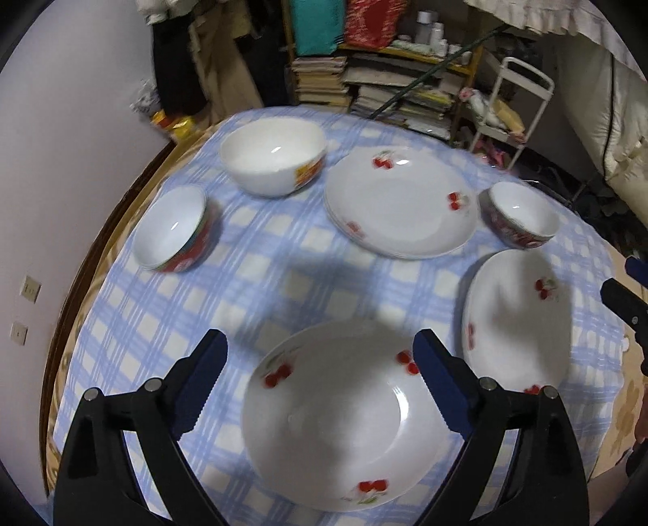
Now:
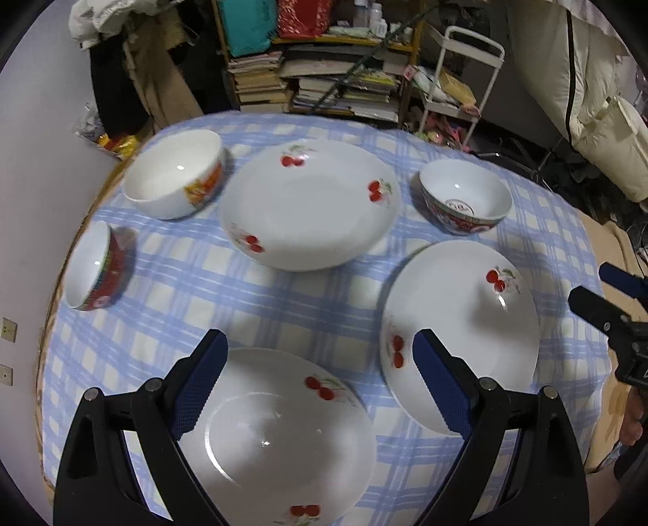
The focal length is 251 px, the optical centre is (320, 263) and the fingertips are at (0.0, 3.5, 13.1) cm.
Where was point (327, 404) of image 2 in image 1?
[411, 379]
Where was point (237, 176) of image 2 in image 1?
[335, 167]
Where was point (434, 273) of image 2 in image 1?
[499, 276]
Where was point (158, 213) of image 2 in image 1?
[253, 188]
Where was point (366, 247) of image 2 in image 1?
[450, 247]
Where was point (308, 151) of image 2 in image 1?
[397, 157]
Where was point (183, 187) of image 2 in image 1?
[293, 167]
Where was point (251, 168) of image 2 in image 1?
[349, 163]
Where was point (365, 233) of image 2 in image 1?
[447, 235]
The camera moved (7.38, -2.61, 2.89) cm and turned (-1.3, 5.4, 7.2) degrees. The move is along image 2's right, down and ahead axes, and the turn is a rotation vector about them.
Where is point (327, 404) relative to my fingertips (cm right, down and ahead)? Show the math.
In image 1: (411, 379)
Lens distortion: too large to triangulate
Depth by eye ≈ 18.2 cm
Right of the camera ≈ 0.6 cm
Down from the camera ≈ 11.6 cm
From the fingertips = (right, down, depth) − fingertips = (0.6, 11.6, 18.2) − (0.0, 3.5, 13.1) = (0.6, 8.1, 5.1) cm
Between the fingers? no
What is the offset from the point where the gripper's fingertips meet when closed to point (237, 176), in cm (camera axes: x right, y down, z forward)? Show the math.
In image 1: (335, 167)
Lens distortion: too large to triangulate
Depth by eye ≈ 26.7 cm
Right of the camera ≈ -9.6 cm
Down from the camera ≈ -10.1 cm
From the fingertips = (right, down, depth) − fingertips = (-9.6, -10.1, 26.7) − (0.0, 3.5, 13.1) = (-9.6, -13.6, 13.6) cm
Between the fingers? no
